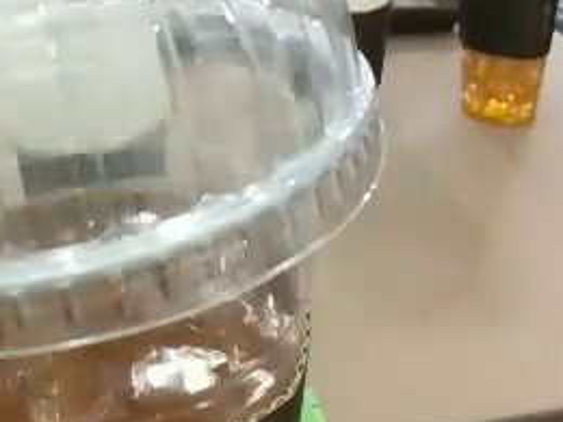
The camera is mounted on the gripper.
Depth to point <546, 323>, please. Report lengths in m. 0.360 m.
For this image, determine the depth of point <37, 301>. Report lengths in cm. 7.1 cm.
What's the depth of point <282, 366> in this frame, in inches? 3.9 in.
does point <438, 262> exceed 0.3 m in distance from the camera Yes.
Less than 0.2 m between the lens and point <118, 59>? Yes.
